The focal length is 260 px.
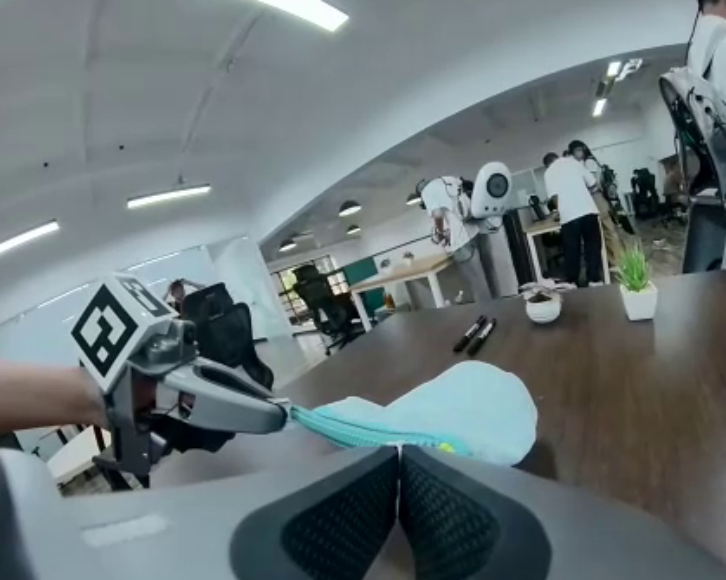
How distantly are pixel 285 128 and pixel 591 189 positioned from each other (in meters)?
4.10

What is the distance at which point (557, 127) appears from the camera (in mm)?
3622

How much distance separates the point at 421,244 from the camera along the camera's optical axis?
3.02 m

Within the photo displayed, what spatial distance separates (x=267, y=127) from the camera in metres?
3.57

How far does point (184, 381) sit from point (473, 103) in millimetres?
3062

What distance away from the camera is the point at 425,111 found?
8.338 ft

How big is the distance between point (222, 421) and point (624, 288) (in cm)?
53.8

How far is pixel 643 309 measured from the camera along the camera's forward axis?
257 millimetres

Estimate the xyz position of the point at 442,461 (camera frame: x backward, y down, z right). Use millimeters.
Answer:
(-78, 61, 27)

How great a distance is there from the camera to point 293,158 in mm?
3909

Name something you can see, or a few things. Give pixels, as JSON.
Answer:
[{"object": "pouch", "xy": [458, 399]}]

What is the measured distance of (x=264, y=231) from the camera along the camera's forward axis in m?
5.02

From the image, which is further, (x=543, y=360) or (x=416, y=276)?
(x=416, y=276)

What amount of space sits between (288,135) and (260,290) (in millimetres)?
2716

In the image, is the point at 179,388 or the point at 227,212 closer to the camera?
the point at 179,388

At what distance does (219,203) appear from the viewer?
15.681 ft

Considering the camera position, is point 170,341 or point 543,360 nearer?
point 170,341

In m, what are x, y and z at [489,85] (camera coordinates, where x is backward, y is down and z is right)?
(-2.042, -2.030, 1.141)
